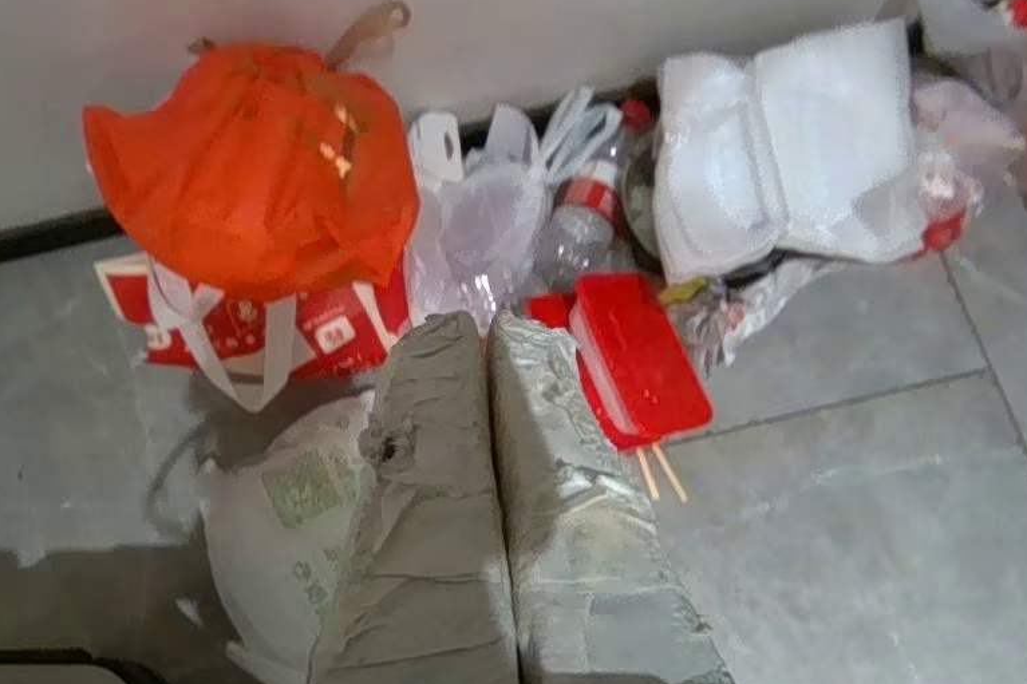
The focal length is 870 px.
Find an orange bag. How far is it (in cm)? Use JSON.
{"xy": [257, 177], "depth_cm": 61.4}
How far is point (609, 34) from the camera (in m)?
0.81
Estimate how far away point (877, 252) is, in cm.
74.5
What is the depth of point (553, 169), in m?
0.88
